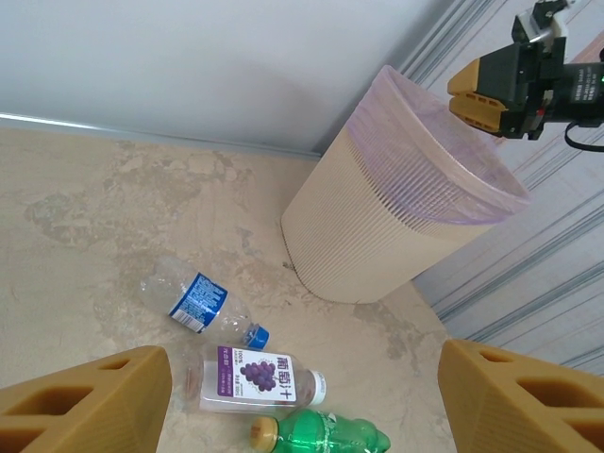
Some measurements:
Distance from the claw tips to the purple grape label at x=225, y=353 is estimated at 32.1 cm.
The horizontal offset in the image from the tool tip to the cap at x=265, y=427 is 3.4 cm to the left.
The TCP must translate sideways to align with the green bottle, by 0.9 cm to the right.
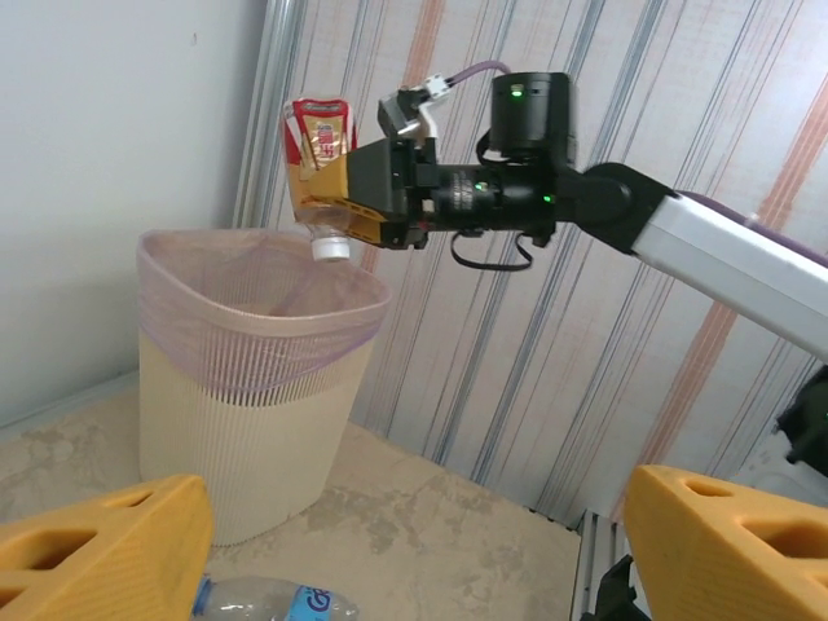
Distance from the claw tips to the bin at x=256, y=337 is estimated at 38.7 cm.
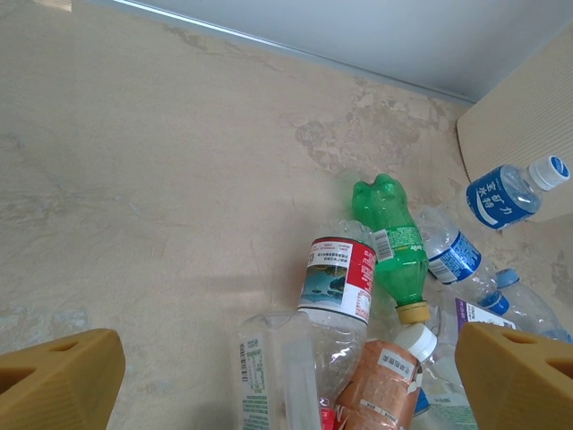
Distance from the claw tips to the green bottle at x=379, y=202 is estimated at 30.5 cm.
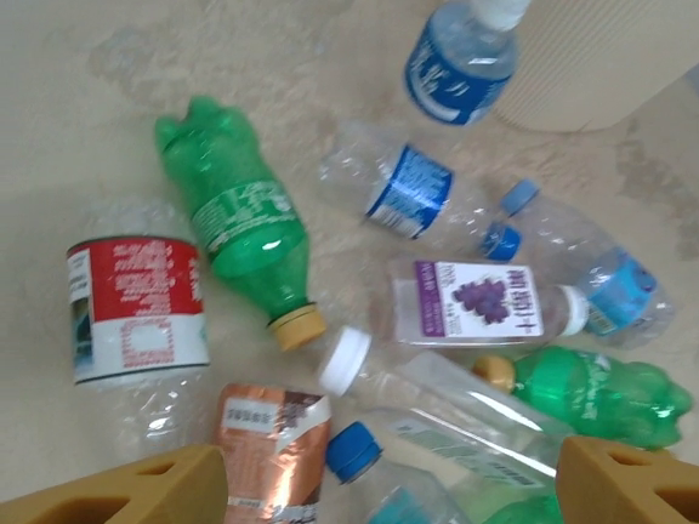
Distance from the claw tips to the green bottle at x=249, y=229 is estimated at 19.3 cm.
